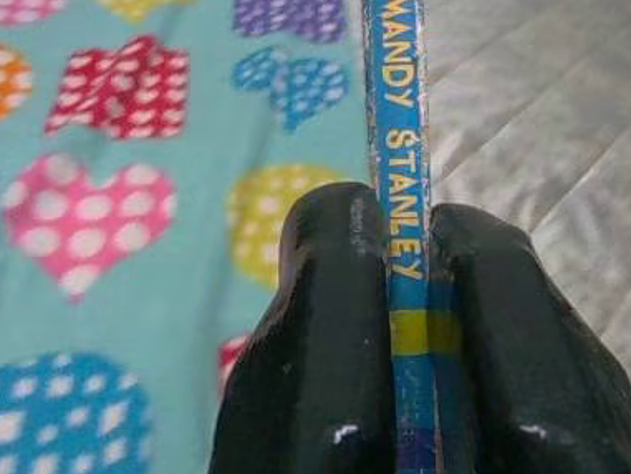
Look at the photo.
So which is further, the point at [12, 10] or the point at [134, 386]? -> The point at [12, 10] is the more distant one.
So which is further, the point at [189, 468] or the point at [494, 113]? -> The point at [494, 113] is the more distant one.
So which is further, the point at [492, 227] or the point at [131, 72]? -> The point at [131, 72] is the more distant one.
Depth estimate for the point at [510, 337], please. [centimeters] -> Its depth is about 6.7 cm.
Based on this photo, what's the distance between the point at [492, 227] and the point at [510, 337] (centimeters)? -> It comes to 2.2 cm.
